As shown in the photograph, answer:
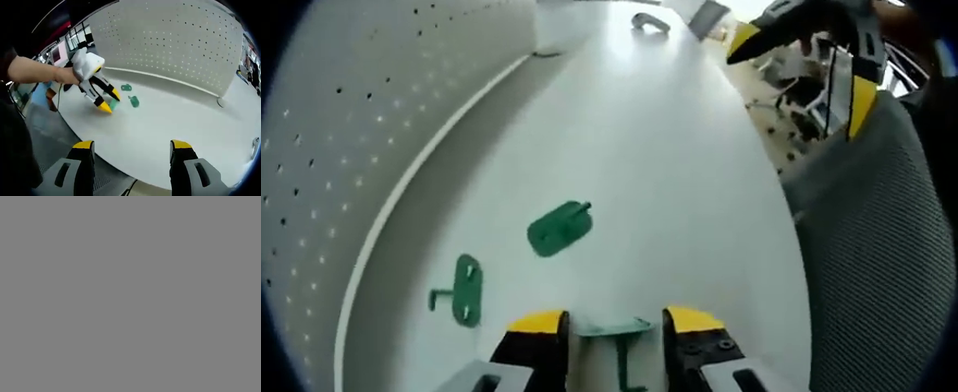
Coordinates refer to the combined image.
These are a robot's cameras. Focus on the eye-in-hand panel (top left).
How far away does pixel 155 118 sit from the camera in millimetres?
243

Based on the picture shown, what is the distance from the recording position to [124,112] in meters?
0.275

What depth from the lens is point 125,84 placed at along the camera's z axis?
1.224 ft

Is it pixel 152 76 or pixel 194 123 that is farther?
pixel 152 76

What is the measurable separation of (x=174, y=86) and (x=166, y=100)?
0.087 metres

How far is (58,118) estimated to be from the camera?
310mm

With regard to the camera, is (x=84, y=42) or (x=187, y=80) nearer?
(x=187, y=80)

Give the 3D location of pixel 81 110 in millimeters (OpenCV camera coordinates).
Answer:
(-206, 38, 308)

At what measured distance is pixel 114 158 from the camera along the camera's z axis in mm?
181

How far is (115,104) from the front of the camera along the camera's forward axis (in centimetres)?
29.7

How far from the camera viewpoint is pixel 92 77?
0.239 m

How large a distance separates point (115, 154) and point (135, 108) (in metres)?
0.152

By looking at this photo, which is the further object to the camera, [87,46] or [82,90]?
[87,46]

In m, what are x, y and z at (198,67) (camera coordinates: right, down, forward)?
(0.251, -0.128, 0.235)

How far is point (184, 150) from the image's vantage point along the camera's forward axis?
0.061 meters

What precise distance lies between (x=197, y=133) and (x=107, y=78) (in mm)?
458

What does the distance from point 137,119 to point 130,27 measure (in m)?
0.355

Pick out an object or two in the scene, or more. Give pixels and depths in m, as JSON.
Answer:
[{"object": "pegboard wall", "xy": [170, 37], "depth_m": 0.217}]
